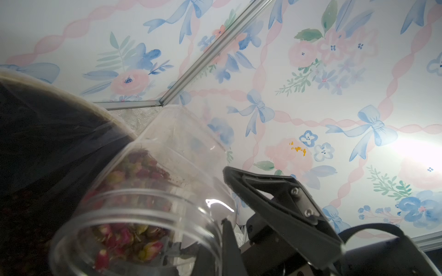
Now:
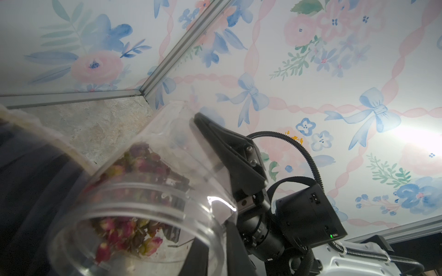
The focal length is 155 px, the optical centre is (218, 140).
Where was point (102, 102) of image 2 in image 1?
[130, 111]
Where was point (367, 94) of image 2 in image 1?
[364, 111]
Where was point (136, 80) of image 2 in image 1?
[158, 93]
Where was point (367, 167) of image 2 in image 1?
[368, 179]
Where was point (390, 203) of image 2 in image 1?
[392, 216]
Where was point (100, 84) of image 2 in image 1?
[129, 96]
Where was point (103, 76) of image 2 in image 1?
[133, 89]
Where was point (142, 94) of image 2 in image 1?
[161, 104]
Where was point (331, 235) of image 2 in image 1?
moved
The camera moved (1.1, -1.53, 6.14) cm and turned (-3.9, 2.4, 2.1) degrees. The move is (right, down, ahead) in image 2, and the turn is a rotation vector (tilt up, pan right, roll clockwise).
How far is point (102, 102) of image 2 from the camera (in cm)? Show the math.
In image 1: (130, 111)
Lens distortion: small
With the camera's turn undone = (130, 111) rotated by (3.9, -2.4, -2.1) degrees = (119, 103)
Parallax in x = 119 - 102 = 17 px
Pixels from centre = 119 - 218 = -99 px
Depth = (focal length × move right - pixels from centre × move ahead) / parallax = (155 × 1.1 - (-99) × 6.14) / 17 = (170.5 - (-607.86)) / 17 = 778.36 / 17 = 45.8 cm
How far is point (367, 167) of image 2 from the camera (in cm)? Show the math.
In image 1: (368, 179)
Lens distortion: small
With the camera's turn undone = (368, 179) rotated by (3.9, -2.4, -2.1) degrees = (355, 162)
Parallax in x = 355 - 367 = -12 px
Pixels from centre = 355 - 218 = 137 px
Depth = (focal length × move right - pixels from centre × move ahead) / parallax = (155 × 1.1 - 137 × 6.14) / (-12) = (170.5 - 841.18) / (-12) = -670.68 / (-12) = 55.9 cm
